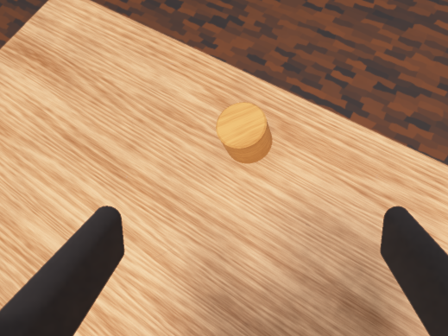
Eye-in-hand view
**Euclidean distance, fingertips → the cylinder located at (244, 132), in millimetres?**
147

